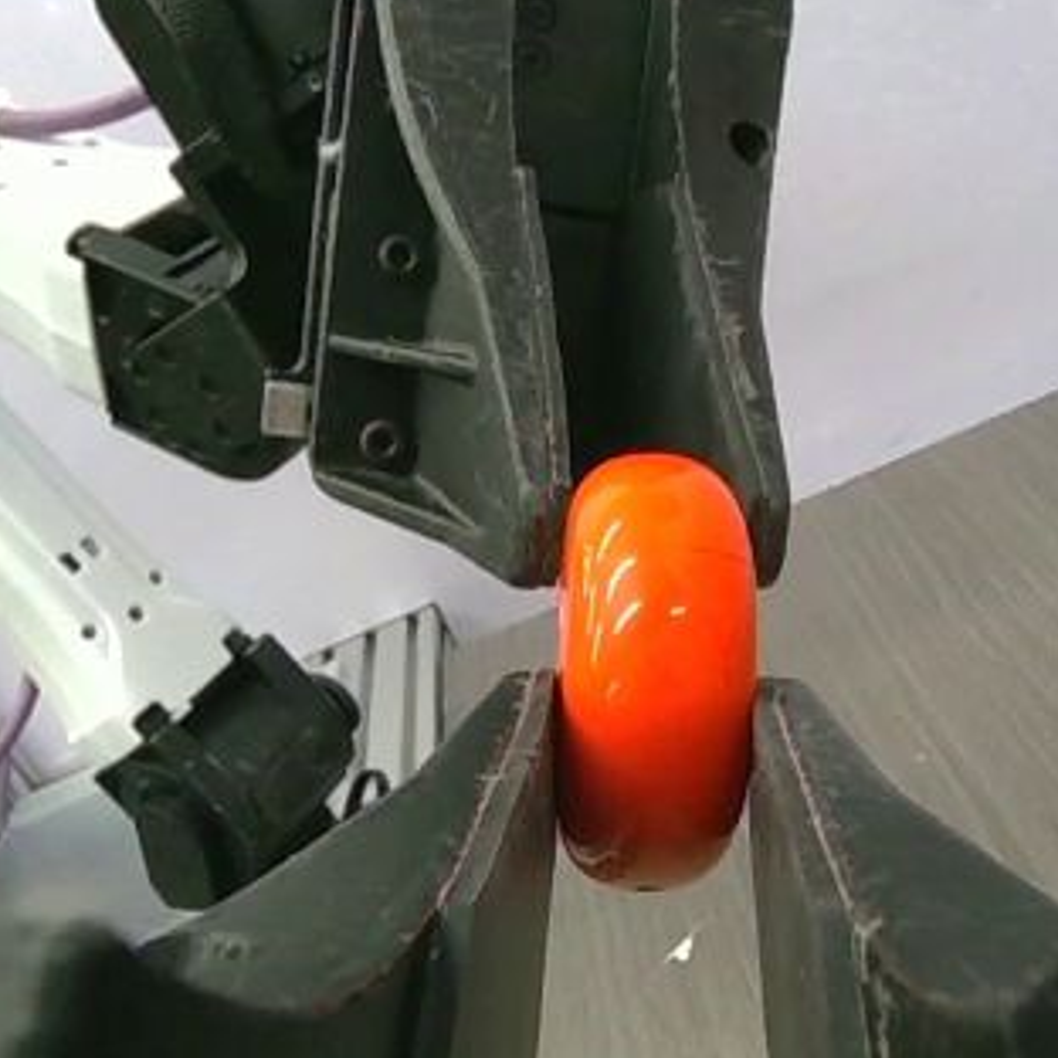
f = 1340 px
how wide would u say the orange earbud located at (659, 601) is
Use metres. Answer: 0.020m wide.
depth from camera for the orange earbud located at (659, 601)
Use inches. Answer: Maybe 5.2in.
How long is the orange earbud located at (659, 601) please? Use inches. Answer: It comes to about 1.8in.
